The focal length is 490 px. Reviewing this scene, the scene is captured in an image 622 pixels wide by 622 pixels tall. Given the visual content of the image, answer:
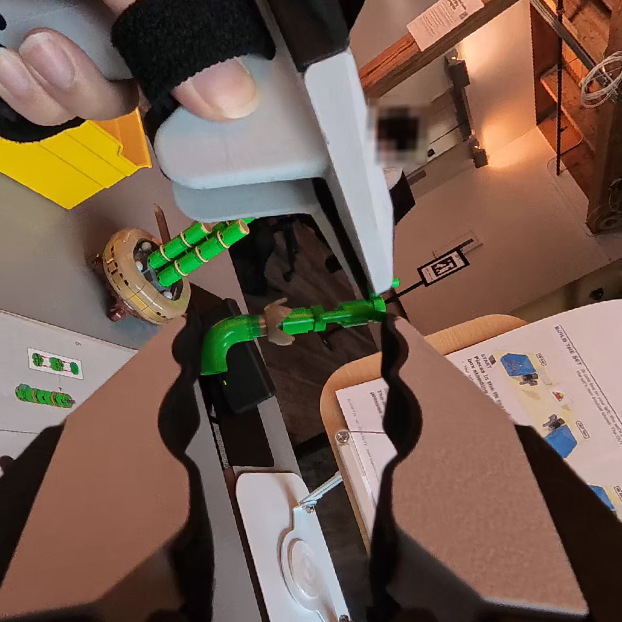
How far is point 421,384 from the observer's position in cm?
10.2

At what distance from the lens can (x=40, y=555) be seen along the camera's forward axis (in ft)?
0.210

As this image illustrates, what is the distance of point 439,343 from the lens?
0.501 m

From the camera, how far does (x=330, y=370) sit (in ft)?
11.131

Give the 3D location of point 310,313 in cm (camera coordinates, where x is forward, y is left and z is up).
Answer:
(14.2, 0.0, -0.2)

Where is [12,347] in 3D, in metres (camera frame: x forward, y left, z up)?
(0.351, 0.219, -0.031)

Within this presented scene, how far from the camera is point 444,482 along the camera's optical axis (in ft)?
0.254

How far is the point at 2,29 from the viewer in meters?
0.152

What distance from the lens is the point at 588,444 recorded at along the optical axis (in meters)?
0.431

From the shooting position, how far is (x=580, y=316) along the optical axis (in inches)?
19.40

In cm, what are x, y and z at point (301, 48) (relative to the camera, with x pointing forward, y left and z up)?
(13.2, 0.3, 6.5)

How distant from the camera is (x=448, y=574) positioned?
0.063 m
